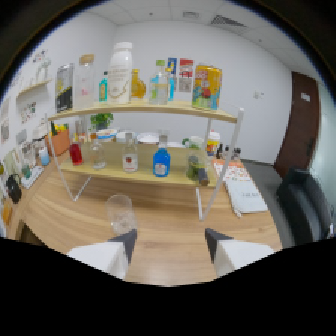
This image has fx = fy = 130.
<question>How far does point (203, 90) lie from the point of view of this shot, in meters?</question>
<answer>0.203 m</answer>
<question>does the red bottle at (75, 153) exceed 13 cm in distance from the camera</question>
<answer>yep</answer>
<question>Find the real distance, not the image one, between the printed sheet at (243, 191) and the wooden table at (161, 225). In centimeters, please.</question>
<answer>38.6 cm</answer>
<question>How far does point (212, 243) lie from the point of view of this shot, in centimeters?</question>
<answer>10.6 cm</answer>
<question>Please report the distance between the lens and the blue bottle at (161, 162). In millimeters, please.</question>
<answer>297 mm</answer>
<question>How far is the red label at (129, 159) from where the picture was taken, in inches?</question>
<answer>11.8 in</answer>
